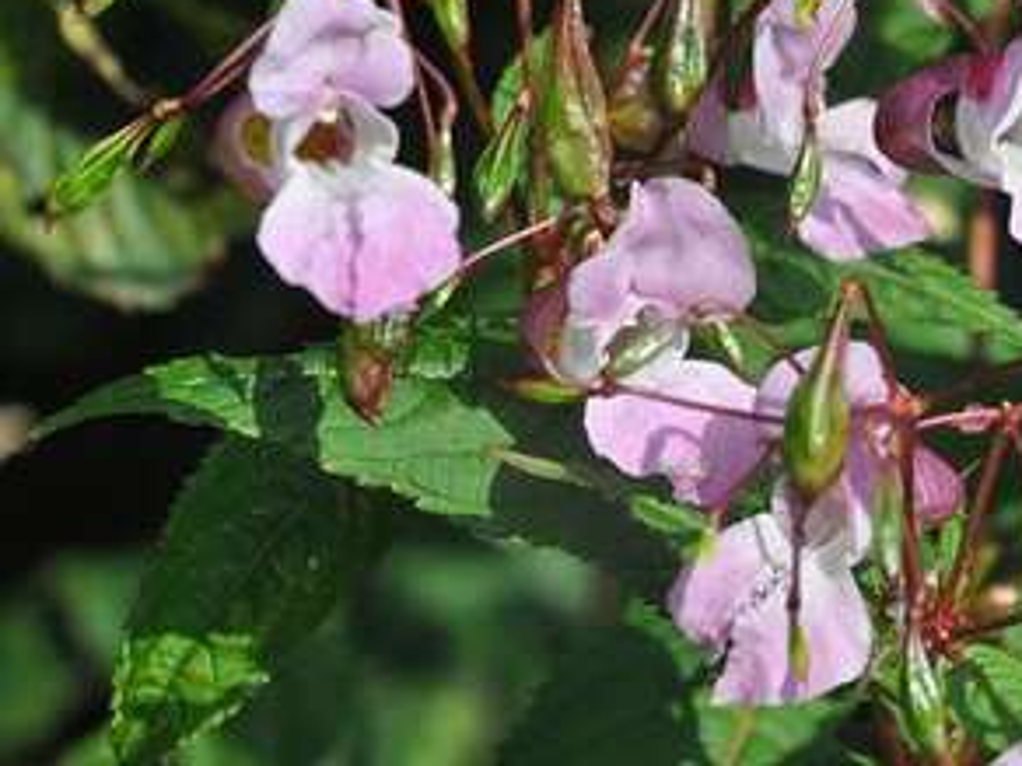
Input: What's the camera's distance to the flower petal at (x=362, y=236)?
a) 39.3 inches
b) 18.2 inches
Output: b
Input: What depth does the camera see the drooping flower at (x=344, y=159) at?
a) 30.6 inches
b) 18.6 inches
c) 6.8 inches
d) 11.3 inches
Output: b
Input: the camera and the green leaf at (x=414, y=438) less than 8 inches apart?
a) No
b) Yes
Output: a
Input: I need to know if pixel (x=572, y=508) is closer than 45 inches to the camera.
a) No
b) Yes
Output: b
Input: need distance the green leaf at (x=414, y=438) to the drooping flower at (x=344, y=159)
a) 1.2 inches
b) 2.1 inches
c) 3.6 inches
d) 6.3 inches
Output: a
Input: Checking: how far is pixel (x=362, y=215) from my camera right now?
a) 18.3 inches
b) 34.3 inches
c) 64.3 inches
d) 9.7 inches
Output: a
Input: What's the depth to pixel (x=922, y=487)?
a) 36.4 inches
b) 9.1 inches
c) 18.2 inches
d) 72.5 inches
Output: c
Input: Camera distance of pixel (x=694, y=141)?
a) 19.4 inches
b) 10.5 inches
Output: a
